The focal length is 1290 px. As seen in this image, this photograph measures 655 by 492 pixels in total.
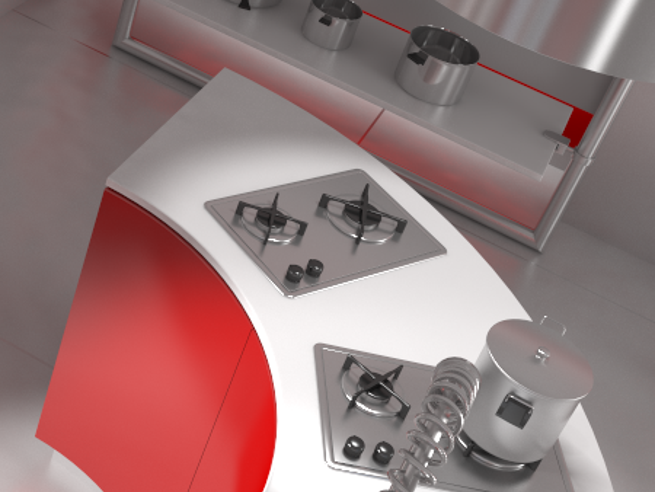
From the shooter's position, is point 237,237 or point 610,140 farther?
point 610,140

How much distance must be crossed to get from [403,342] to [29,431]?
1.14 metres

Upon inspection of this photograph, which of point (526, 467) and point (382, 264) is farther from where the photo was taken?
point (382, 264)

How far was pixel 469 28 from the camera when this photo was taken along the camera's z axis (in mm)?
4578

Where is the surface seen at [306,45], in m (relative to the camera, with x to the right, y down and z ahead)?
(-0.07, -0.67, 4.30)

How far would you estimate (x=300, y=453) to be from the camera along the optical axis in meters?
2.19

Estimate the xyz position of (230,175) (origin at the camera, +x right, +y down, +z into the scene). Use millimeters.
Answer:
(-206, -150, 2746)

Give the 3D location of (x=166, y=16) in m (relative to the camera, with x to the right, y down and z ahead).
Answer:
(-0.63, -0.90, 5.02)

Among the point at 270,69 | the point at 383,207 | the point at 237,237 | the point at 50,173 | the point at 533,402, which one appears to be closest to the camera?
the point at 533,402

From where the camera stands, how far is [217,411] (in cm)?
257

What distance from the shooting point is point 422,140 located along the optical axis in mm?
4897

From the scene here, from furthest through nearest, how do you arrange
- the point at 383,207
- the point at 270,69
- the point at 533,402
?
the point at 270,69
the point at 383,207
the point at 533,402

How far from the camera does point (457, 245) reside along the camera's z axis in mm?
2819

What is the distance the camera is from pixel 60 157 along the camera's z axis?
408cm

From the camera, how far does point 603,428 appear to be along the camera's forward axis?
3.93 m

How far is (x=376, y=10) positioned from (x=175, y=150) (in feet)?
6.81

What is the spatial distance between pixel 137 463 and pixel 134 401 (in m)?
0.15

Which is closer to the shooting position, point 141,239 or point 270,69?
point 141,239

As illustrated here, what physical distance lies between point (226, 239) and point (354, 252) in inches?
10.8

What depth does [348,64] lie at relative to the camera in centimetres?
429

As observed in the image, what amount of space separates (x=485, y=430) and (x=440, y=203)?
2.35 metres

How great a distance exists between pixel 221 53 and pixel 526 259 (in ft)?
4.58

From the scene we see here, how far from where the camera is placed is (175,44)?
16.0 ft
